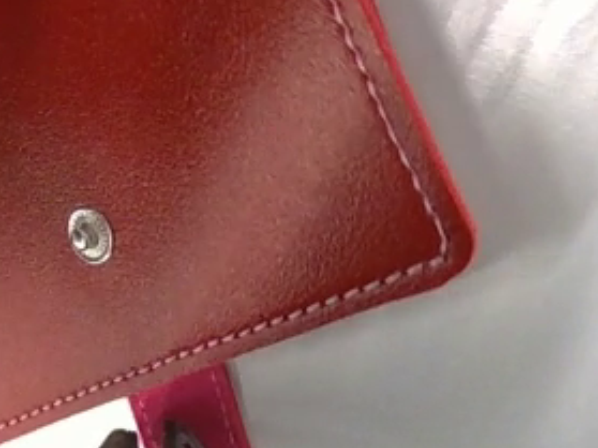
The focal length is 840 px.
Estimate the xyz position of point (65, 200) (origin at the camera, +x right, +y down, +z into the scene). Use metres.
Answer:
(-0.035, -0.004, 0.124)

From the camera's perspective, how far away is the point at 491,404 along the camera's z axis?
0.124m

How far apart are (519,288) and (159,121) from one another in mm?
54

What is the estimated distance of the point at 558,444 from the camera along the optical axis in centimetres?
12.2

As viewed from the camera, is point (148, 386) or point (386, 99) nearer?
point (386, 99)

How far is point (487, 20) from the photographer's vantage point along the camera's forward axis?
0.370 feet

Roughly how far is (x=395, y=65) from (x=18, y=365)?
79 mm

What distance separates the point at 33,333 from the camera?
0.133 metres

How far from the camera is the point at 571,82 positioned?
111 mm

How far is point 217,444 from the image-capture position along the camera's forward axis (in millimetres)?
139

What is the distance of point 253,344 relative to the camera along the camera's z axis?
118mm

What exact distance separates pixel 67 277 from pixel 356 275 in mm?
47

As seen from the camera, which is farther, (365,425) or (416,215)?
(365,425)

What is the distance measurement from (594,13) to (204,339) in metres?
0.064

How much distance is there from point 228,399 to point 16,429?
0.039 metres

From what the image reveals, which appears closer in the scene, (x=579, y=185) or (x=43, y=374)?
(x=579, y=185)

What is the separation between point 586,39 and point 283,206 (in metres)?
0.041

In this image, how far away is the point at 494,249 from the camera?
11.9cm

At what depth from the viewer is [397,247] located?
0.107 meters

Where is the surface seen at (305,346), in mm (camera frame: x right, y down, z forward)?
(1, 19, 133)

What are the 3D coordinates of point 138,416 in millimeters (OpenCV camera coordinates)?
(-29, 34, 146)
